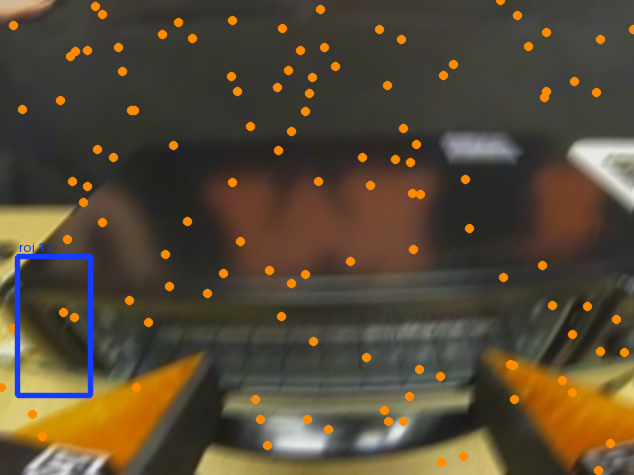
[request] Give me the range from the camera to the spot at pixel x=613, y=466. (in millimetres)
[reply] 71
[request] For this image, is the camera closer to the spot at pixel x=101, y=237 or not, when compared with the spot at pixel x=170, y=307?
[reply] no
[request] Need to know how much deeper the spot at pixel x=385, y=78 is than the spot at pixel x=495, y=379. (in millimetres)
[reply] 523
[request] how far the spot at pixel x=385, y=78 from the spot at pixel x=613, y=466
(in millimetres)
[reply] 660
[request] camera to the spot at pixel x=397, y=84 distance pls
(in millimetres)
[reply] 658
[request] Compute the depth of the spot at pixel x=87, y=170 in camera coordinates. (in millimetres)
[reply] 791
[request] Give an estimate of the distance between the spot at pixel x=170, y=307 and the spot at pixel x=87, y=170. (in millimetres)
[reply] 700
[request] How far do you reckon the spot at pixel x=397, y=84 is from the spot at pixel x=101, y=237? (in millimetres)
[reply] 533
